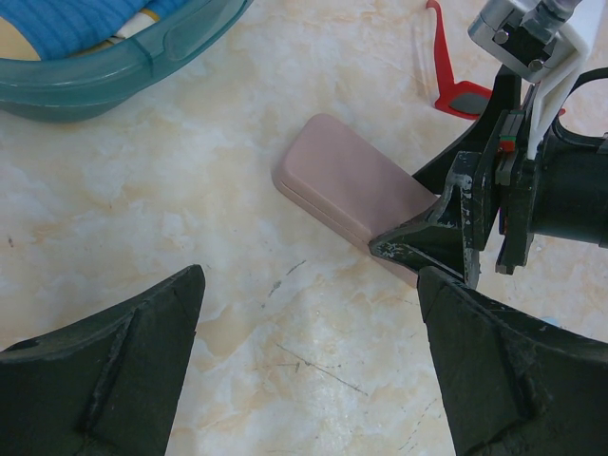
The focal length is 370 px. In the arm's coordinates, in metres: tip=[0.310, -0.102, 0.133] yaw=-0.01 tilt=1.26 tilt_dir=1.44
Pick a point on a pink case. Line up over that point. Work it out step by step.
Pink case: pixel (332, 173)
Where the gripper would land: (253, 315)
Error right in the picture ≈ 0.047 m
Error up in the picture ≈ 0.100 m
Picture right, in the arm's axes = (cos(yaw), sin(yaw)) = (cos(-0.01), sin(-0.01)) = (1.000, -0.010)
Picture up, in the arm's axes = (-sin(yaw), cos(yaw)) = (0.010, 1.000)
Move = error right × picture right + error up × picture up = 0.047 × (1.000, -0.010) + 0.100 × (0.010, 1.000) = (0.048, 0.100) m
Goal = tip + move = (0.310, -0.102) + (0.048, 0.100) = (0.358, -0.002) m
Length of the move = √(0.048² + 0.100²) = 0.111 m
Lined up already (within 0.02 m)? 0.111 ≥ 0.02, so no
